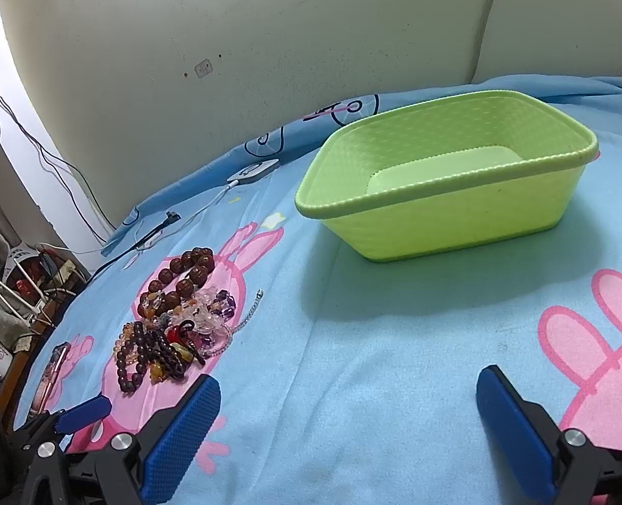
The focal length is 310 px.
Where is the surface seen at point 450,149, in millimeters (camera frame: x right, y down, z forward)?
(123, -97, 250)

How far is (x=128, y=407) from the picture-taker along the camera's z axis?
0.187 m

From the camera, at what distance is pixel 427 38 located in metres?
0.314

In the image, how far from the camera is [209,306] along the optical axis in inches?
8.92

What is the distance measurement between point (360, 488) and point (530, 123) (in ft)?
0.836

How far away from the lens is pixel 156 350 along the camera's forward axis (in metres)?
0.205

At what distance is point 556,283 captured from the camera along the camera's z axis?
11.0cm

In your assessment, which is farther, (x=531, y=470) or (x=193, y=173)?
(x=193, y=173)

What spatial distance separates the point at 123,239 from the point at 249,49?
0.498 m

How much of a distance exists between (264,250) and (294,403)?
0.491ft

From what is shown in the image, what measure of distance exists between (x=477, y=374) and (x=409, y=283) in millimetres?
64

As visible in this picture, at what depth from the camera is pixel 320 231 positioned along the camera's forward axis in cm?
24.2

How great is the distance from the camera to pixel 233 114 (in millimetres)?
472

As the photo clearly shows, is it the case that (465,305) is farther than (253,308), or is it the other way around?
(253,308)

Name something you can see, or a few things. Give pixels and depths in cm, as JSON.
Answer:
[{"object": "green basket", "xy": [448, 227], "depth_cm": 14.4}]

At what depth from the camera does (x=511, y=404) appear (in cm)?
7.0

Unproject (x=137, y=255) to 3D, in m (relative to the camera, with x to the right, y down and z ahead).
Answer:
(-0.303, -0.004, 0.479)

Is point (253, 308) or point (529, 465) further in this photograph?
point (253, 308)
